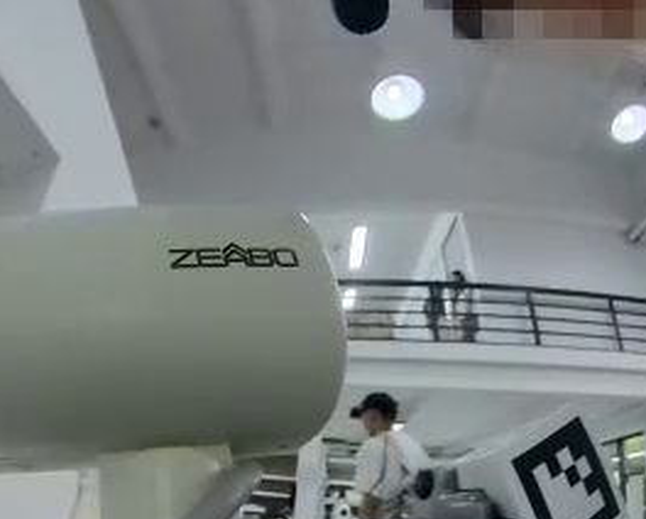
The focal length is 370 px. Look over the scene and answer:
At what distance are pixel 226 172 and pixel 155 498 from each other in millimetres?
5298

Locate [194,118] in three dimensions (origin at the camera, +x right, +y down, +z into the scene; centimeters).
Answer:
(-156.4, -195.8, 494.1)

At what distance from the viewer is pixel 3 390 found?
5.9cm

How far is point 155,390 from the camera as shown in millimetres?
75

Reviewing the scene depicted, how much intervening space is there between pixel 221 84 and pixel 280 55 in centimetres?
78.5

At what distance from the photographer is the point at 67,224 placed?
8.5 centimetres

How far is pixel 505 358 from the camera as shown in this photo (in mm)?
3741

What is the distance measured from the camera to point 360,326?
13.102ft

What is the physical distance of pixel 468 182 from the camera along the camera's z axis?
17.493ft

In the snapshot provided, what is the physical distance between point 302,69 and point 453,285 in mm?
3018

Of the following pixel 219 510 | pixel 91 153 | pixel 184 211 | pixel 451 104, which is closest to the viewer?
pixel 219 510

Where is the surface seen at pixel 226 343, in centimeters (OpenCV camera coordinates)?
(-2.2, 1.9, 8.4)

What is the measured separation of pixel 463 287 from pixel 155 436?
4918mm

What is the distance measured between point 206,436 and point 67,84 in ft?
5.24

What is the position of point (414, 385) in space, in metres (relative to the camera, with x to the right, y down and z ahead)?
(0.950, 1.174, 3.721)

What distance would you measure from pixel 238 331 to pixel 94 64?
1.87 metres

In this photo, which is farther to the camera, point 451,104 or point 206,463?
point 451,104

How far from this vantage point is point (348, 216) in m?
5.31

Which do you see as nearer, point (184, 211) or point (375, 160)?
point (184, 211)

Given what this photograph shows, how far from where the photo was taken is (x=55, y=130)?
3.579 ft

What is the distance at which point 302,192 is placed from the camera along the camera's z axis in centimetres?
507.0

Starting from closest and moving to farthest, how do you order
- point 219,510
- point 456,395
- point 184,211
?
point 219,510
point 184,211
point 456,395

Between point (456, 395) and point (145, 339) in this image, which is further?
point (456, 395)
